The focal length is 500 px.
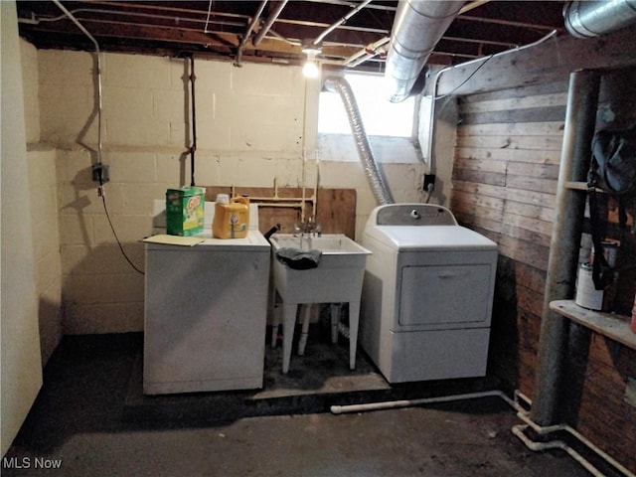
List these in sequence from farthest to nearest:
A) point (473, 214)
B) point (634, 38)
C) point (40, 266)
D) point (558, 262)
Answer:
point (473, 214) → point (40, 266) → point (558, 262) → point (634, 38)

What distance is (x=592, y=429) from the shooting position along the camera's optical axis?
2.38m

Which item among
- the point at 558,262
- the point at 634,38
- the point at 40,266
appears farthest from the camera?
the point at 40,266

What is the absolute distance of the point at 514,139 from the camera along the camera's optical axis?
2.95m

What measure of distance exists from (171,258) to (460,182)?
6.91 ft

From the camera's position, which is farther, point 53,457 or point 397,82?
point 397,82

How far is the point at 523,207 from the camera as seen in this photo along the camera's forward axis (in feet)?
9.44

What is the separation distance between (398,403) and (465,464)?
536mm

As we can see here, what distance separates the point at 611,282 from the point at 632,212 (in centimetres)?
32

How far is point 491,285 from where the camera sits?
2.87 m

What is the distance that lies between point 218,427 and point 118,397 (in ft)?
2.04

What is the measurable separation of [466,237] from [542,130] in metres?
0.71

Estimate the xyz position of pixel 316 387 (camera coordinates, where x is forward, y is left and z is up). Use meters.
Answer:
(2.78, 0.01, -0.82)

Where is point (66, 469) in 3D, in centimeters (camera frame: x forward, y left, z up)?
(214, 107, -98)

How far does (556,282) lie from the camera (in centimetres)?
237

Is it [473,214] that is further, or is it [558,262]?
[473,214]

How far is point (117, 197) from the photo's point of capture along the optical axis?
3.27 meters

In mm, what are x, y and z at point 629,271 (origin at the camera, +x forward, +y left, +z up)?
(2201, -1358, -145)

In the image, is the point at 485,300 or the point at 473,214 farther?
the point at 473,214

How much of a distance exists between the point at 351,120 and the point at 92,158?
5.56 ft

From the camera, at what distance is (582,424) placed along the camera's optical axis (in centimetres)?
244

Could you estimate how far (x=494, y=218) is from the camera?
3164 mm

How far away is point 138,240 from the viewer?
3354 millimetres
